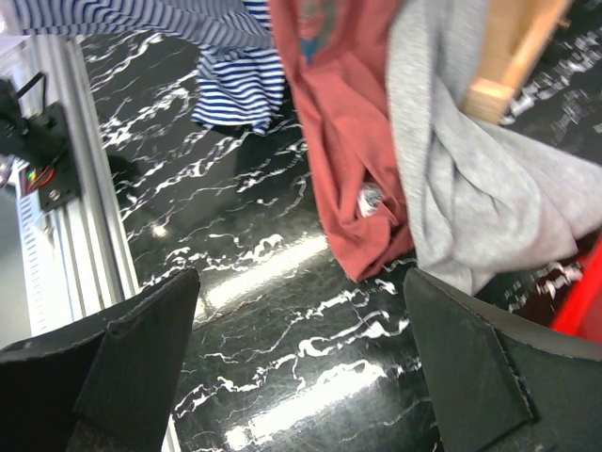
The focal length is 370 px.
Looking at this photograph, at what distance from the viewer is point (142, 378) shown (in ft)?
0.322

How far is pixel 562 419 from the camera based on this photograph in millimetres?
61

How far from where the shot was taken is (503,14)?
45.3cm

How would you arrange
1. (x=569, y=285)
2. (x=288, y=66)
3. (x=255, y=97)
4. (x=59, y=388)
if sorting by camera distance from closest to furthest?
(x=59, y=388)
(x=569, y=285)
(x=288, y=66)
(x=255, y=97)

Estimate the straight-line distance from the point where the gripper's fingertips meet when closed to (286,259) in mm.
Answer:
293

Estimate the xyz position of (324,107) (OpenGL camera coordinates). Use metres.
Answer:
(0.021, 0.129, -0.389)

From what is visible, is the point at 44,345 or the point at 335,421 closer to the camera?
the point at 44,345

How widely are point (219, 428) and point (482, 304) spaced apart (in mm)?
387

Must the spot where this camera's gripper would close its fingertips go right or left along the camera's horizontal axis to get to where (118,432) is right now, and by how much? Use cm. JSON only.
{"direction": "left", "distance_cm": 4.2}

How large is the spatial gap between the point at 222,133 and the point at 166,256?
18.8 centimetres

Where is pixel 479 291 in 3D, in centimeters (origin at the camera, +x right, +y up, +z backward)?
(17.8, -6.3, -37.4)

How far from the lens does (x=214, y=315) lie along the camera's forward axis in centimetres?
44.3

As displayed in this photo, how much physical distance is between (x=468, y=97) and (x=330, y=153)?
161 millimetres

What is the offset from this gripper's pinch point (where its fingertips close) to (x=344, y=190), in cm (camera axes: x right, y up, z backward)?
(4.6, 6.3, -25.8)

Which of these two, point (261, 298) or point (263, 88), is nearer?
point (261, 298)

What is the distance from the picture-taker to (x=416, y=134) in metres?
0.365

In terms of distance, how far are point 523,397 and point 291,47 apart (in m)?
0.397

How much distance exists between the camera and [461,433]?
0.323 feet

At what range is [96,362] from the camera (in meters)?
0.077

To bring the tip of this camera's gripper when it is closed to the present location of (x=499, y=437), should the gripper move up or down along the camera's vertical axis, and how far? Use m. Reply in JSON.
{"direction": "down", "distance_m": 0.026}

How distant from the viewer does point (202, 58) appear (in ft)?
1.734

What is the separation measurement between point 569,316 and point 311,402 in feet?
0.822

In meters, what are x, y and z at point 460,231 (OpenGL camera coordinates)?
(0.154, -0.001, -0.363)

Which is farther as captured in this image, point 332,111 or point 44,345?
point 332,111

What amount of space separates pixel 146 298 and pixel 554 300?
1.255ft

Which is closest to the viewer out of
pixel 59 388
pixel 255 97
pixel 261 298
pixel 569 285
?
pixel 59 388

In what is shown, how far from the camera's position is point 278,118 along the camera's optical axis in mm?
504
